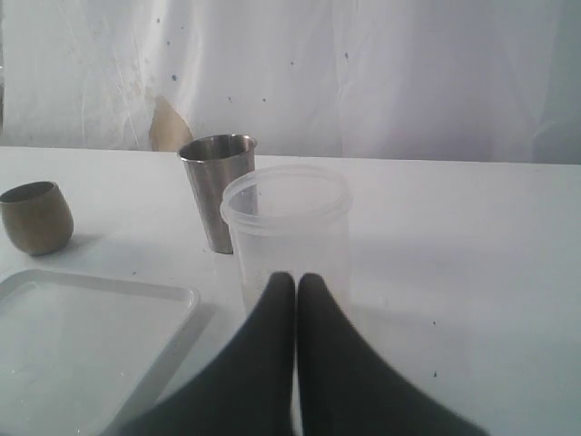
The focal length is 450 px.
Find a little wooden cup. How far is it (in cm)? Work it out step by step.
Location: (36, 217)
Endpoints: (25, 184), (48, 253)
Apparent span = √((48 − 25)² + (253 − 184)²) = 73 px
Real span ≈ 9.4 cm
Depth = focal length × real span ÷ apparent span = 450 × 9.4 ÷ 73 = 57.9 cm
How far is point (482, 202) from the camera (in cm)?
59.7
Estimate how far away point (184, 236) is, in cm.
58.9
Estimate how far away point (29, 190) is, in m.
0.58
